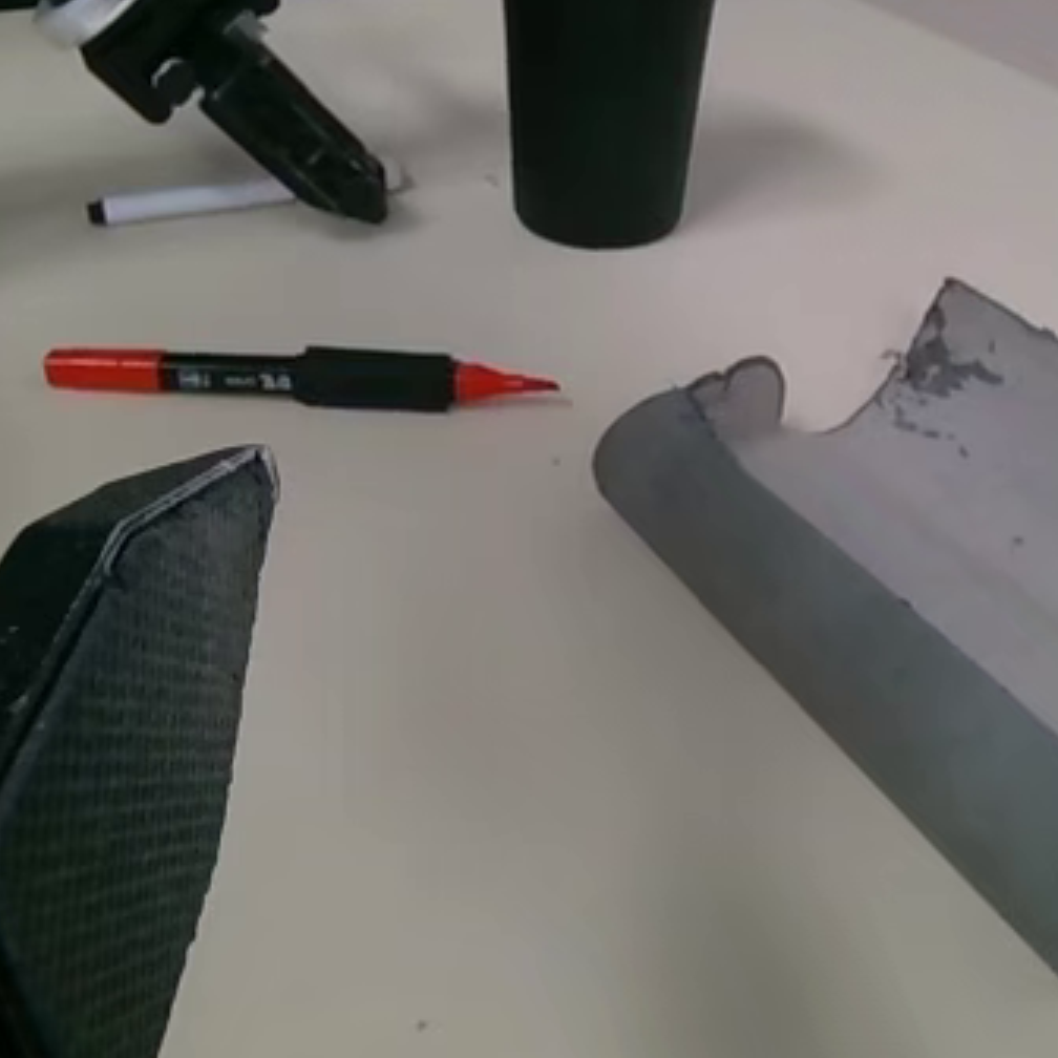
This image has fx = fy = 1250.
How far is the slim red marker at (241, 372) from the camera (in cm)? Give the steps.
Physical size: about 13.4 cm
Endpoints: (45, 360), (551, 391)
Size in the image = sqrt((551 - 45)^2 + (391 - 360)^2) = 507 px
Distance = focal length * physical size / size in the image = 1250 * 13.4 / 507 = 33.0 cm
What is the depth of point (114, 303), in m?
0.370
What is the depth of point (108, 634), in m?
0.069
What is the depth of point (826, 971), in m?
0.195
